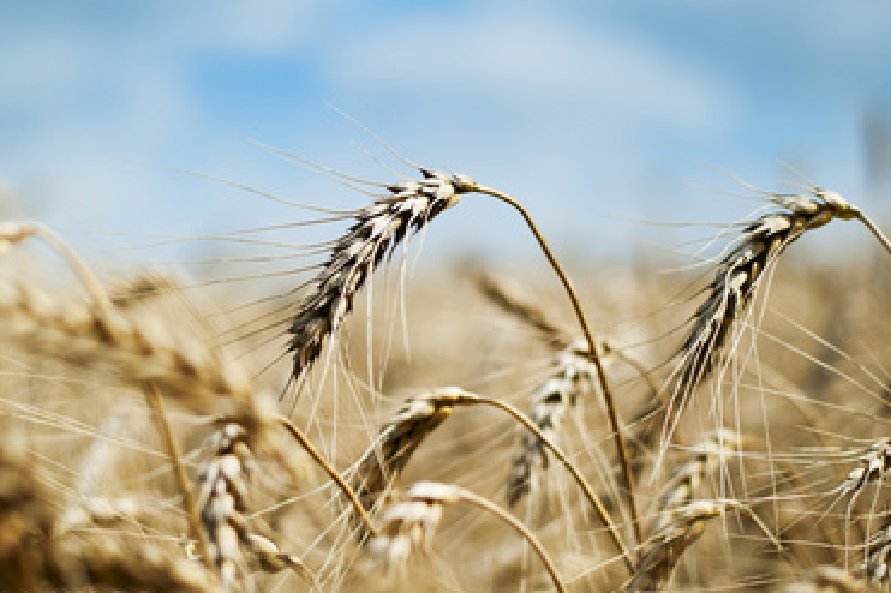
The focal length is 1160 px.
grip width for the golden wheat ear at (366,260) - 1.5 cm
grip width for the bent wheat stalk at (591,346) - 0.3 cm
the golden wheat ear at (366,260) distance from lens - 37.3 cm
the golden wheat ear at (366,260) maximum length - 8.2 cm
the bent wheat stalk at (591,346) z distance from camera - 41.0 cm
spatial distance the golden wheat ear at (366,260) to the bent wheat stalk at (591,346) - 9.3 cm
